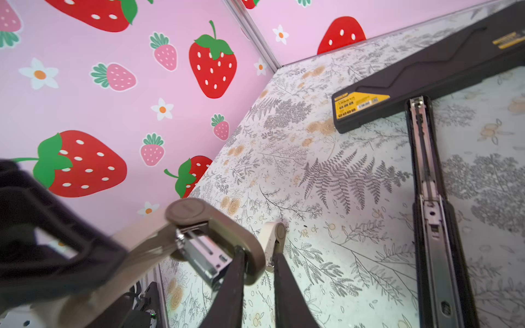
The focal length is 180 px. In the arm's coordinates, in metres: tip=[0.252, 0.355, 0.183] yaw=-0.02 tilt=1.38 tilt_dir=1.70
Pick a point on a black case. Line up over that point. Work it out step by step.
Black case: at (463, 58)
Going straight down, the gripper lands at: (257, 264)
Error right in the image ≈ 0.235 m
Error up in the image ≈ 0.220 m
Image right, in the arm's axes = (cos(yaw), sin(yaw)) = (cos(-0.02), sin(-0.02)) = (1.000, -0.020)
Image up, in the arm's axes = (-sin(yaw), cos(yaw)) = (0.020, 1.000)
Move = error right × image right + error up × image up = 0.235 × (1.000, -0.020) + 0.220 × (0.020, 1.000) = (0.239, 0.215) m
Goal = tip + move = (0.252, 0.355) + (0.239, 0.215) = (0.491, 0.570) m
Length of the move = √(0.239² + 0.215²) = 0.321 m
Lined up before the move (within 0.02 m)? 0.321 ≥ 0.02, so no
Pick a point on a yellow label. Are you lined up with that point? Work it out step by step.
Yellow label: at (356, 101)
Going straight down, the gripper lands at: (257, 264)
Error right in the image ≈ 0.113 m
Error up in the image ≈ 0.260 m
Image right, in the arm's axes = (cos(yaw), sin(yaw)) = (cos(-0.02), sin(-0.02)) = (1.000, -0.020)
Image up, in the arm's axes = (-sin(yaw), cos(yaw)) = (0.020, 1.000)
Move = error right × image right + error up × image up = 0.113 × (1.000, -0.020) + 0.260 × (0.020, 1.000) = (0.118, 0.258) m
Goal = tip + move = (0.252, 0.355) + (0.118, 0.258) = (0.370, 0.613) m
Length of the move = √(0.118² + 0.258²) = 0.284 m
Lined up (within 0.02 m)? 0.284 ≥ 0.02, so no
